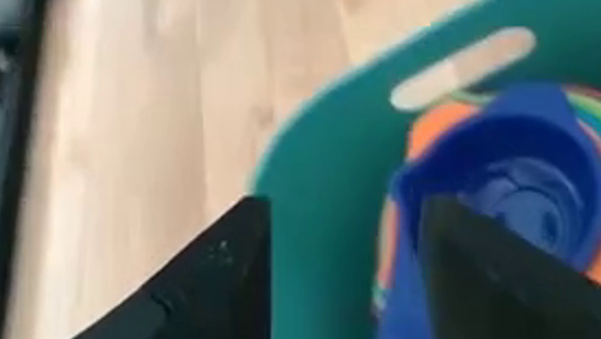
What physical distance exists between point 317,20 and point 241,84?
54 mm

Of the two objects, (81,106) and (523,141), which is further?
(81,106)

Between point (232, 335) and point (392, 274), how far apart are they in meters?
0.13

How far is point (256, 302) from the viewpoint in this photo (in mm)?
85

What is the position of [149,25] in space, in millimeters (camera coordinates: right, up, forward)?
(-100, 96, 461)

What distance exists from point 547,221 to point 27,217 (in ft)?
1.20

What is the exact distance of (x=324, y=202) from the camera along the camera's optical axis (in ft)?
0.76

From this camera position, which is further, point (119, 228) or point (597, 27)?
point (119, 228)

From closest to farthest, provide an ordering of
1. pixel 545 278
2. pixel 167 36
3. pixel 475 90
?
pixel 545 278 → pixel 475 90 → pixel 167 36

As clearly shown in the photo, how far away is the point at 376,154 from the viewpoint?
0.23 m

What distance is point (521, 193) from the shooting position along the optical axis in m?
0.18

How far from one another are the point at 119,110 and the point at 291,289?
0.857 feet

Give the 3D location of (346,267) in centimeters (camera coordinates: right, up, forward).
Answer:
(1.5, -3.2, 23.4)

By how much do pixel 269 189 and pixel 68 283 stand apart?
219 millimetres

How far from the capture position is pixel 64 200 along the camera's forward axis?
0.44 metres

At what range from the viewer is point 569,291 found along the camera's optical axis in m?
0.07

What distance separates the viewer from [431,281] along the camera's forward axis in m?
0.10

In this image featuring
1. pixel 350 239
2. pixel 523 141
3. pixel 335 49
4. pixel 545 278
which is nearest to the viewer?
pixel 545 278

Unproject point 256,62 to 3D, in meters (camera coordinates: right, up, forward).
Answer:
(-0.024, 0.058, 0.379)

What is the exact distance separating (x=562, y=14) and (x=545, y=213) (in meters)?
0.06

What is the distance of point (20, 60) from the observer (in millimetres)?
522

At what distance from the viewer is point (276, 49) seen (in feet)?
1.22

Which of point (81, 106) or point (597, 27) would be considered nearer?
point (597, 27)
